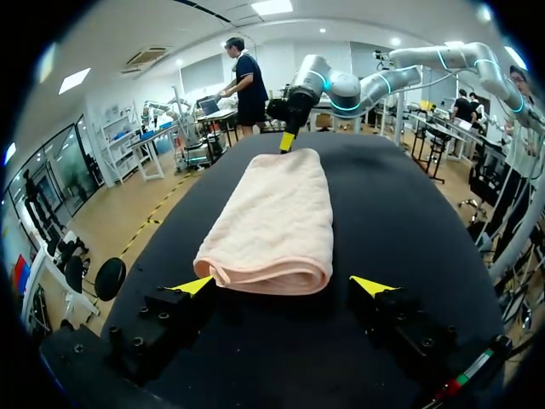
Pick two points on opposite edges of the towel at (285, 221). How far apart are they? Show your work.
True size: about 16.9 cm
Opposite edges: (215, 221), (332, 221)
Size in pixels = 332 - 215 = 117 px
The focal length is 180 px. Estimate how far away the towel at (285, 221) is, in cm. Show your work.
Depth = focal length * true size / size in pixels = 180 * 16.9 / 117 = 26.0 cm
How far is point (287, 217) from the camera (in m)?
0.25
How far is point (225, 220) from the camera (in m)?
0.26
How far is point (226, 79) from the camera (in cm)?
334.6
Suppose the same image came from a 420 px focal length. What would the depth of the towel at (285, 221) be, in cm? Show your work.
Depth = focal length * true size / size in pixels = 420 * 16.9 / 117 = 60.7 cm
